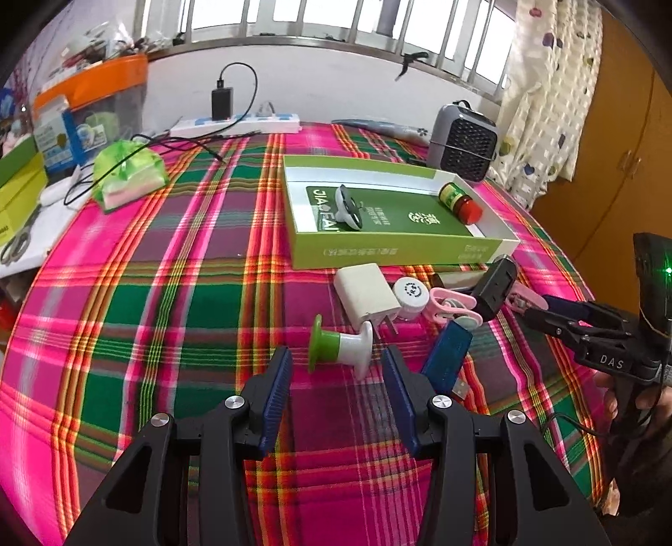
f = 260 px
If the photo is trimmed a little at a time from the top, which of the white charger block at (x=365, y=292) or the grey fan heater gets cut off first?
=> The grey fan heater.
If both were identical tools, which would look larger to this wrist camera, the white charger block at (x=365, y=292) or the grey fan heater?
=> The white charger block.
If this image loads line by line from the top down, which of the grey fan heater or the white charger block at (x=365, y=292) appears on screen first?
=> The grey fan heater.
